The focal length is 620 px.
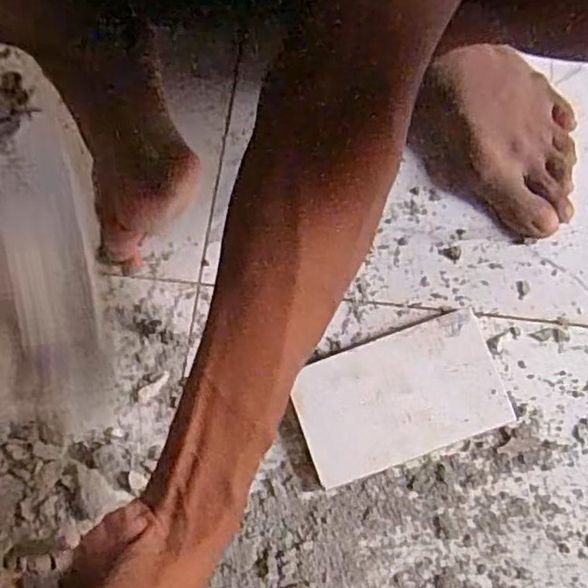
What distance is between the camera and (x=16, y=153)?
21.50 inches

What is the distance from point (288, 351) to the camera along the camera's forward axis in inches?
12.30

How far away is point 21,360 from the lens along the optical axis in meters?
0.47

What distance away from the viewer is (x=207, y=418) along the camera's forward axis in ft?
1.03

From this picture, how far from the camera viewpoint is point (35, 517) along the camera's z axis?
1.417ft

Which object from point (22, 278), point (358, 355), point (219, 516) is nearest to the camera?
point (22, 278)

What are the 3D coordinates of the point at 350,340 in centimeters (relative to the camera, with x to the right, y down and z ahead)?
(4.3, 3.6, 45.7)

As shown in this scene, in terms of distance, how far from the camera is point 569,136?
1.584 feet

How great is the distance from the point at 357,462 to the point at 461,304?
5.53 inches

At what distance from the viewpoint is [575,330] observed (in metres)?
0.43

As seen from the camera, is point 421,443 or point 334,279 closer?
point 334,279

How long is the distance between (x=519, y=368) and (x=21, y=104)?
17.76 inches

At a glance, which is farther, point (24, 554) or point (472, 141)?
point (472, 141)

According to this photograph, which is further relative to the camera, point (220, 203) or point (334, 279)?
point (220, 203)

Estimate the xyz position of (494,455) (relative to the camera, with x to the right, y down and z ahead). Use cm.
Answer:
(14.2, 11.4, 41.2)

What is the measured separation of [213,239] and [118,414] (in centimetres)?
15.1

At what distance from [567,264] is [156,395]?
1.056ft

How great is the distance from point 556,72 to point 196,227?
31.3cm

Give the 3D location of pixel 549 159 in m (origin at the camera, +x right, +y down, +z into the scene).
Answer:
(0.195, -0.099, 0.471)

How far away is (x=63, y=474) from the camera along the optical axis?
1.447 ft

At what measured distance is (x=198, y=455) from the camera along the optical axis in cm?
31.3

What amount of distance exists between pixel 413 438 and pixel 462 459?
0.04 m

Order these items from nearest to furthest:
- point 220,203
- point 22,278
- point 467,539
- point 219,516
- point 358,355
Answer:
point 22,278, point 219,516, point 467,539, point 358,355, point 220,203
